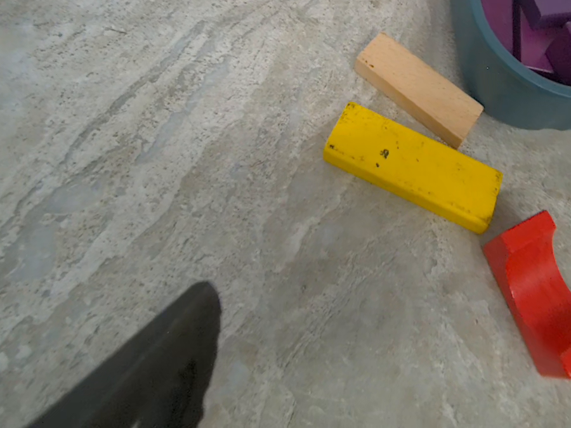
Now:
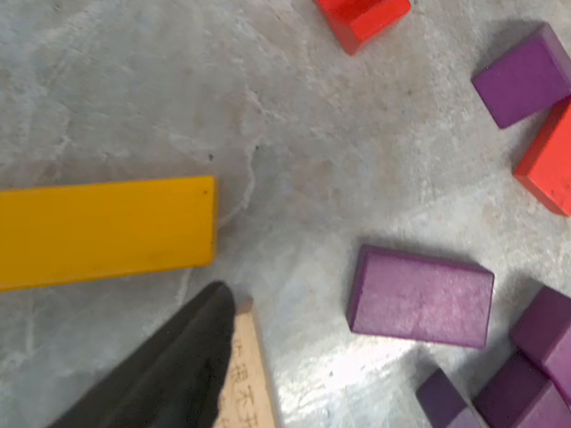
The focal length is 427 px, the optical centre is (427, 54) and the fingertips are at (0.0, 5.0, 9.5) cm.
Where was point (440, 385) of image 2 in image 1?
out of view
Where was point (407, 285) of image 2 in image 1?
out of view
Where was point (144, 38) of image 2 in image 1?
[364, 329]
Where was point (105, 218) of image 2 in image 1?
out of view
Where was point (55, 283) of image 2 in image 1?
out of view
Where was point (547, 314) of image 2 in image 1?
out of view
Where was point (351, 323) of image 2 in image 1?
out of view
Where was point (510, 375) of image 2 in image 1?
out of view
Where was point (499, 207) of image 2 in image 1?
out of view
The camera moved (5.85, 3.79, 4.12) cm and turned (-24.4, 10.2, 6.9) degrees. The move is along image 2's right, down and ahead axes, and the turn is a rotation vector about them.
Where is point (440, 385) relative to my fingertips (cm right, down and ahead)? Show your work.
Match in image 1: out of view, so can't triangulate
Depth by eye ≈ 17.1 cm
Right of the camera ≈ 0.5 cm
Down from the camera ≈ 12.4 cm
Offset = (right, down, depth) - fingertips = (0.5, 12.4, 17.1) - (0.0, 5.0, 9.5) = (0.5, 7.4, 7.6) cm
Is that point where the fingertips would close? no
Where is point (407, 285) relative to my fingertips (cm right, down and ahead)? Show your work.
Match in image 1: out of view, so can't triangulate
Depth by eye ≈ 17.2 cm
Right of the camera ≈ -0.8 cm
Down from the camera ≈ 8.7 cm
Offset = (right, down, depth) - fingertips = (-0.8, 8.7, 17.2) - (0.0, 5.0, 9.5) = (-0.8, 3.7, 7.7) cm
Is that point where the fingertips would close? no
